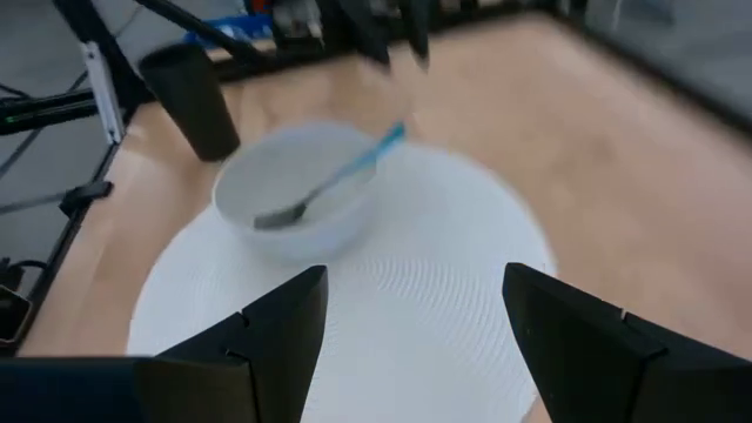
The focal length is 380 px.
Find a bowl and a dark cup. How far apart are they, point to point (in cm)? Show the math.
Bowl: pixel (277, 168), depth ≈ 39.2 cm
Dark cup: pixel (176, 68), depth ≈ 39.8 cm
Offset across the image ≈ 15.2 cm
Depth offset = 39.8 - 39.2 = 0.6 cm
Distance = √(offset across the image² + depth offset²) = √(15.2² + 0.6²) = 15.2 cm
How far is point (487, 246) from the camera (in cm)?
32.7
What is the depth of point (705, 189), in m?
0.331
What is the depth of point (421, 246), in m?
0.339
